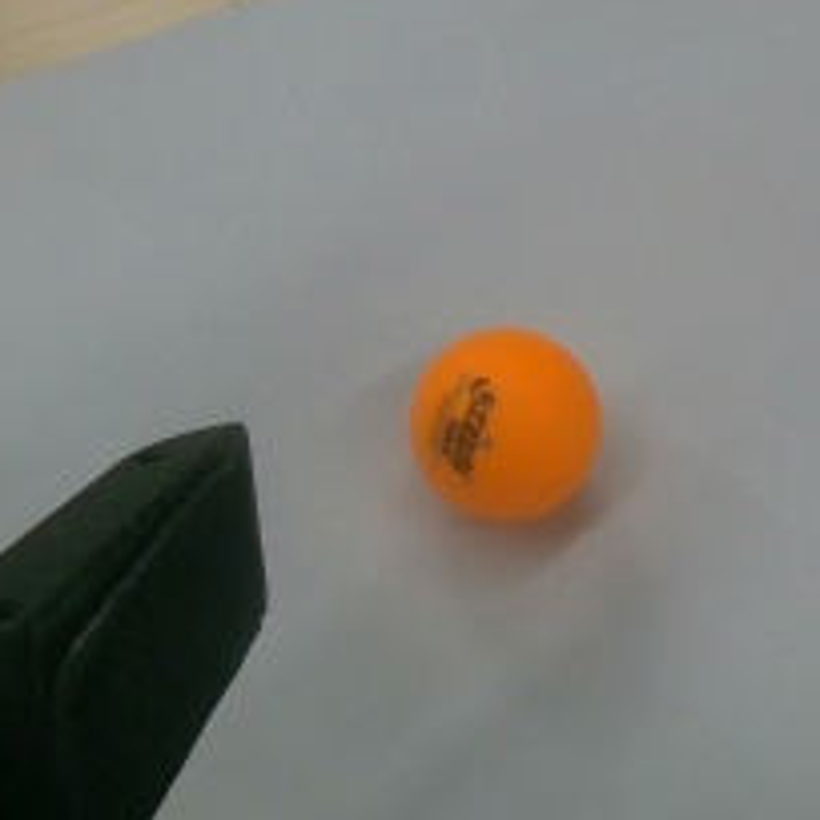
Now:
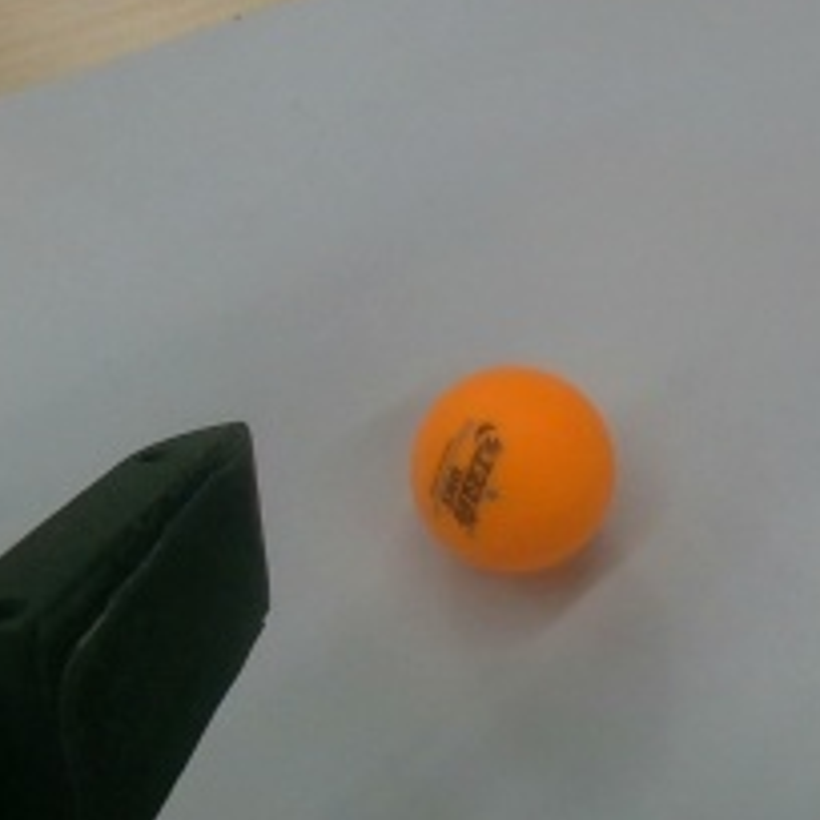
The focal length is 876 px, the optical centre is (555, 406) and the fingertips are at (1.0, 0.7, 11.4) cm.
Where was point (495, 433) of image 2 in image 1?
[489, 388]
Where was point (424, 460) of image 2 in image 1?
[422, 412]
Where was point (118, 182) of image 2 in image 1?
[121, 165]
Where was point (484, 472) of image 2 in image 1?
[479, 423]
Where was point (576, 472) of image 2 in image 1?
[566, 428]
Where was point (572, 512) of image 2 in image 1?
[562, 465]
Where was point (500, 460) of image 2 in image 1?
[493, 413]
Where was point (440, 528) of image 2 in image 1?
[437, 477]
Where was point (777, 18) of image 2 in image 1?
[762, 11]
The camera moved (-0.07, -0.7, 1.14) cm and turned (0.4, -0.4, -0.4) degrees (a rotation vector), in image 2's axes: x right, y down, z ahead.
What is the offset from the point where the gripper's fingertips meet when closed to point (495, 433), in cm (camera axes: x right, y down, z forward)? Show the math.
Match in image 1: (489, 388)
Lens distortion: small
Corrected for the turn = (489, 388) rotated by (-0.4, 0.4, 0.4) degrees = (495, 394)
Disparity in y = 394 - 433 = -39 px
Pixels from centre = 394 - 406 = -12 px
Depth = (focal length * move down - pixels from centre * move ahead) / disparity = (876 * (-0.7) - (-12) * 1.14) / (-39) = (-613.2 - (-13.68)) / (-39) = -599.52 / (-39) = 15.4 cm
Right of the camera = (x - centre x) * depth / focal length = (495 - 555) * 15.4 / 876 = -1.1 cm
Down from the camera = (y - centre y) * depth / focal length = (433 - 406) * 15.4 / 876 = 0.5 cm
From the fingertips = (right, down, depth) - fingertips = (-1.1, 0.5, 15.4) - (1.0, 0.7, 11.4) = (-2.1, -0.2, 4.0) cm
Between the fingers? no
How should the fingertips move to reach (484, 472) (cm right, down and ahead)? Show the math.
Match in image 1: (479, 423)
Lens distortion: small
Corrected for the turn = (479, 423) rotated by (-0.4, 0.4, 0.4) degrees = (485, 429)
Disparity in y = 429 - 472 = -43 px
Pixels from centre = 429 - 406 = 23 px
Depth = (focal length * move down - pixels from centre * move ahead) / disparity = (876 * (-0.7) - 23 * 1.14) / (-43) = (-613.2 - 26.22) / (-43) = -639.42 / (-43) = 14.9 cm
Right of the camera = (x - centre x) * depth / focal length = (484 - 555) * 14.9 / 876 = -1.2 cm
Down from the camera = (y - centre y) * depth / focal length = (472 - 406) * 14.9 / 876 = 1.1 cm
From the fingertips = (right, down, depth) - fingertips = (-1.2, 1.1, 14.9) - (1.0, 0.7, 11.4) = (-2.2, 0.4, 3.5) cm
Between the fingers? no
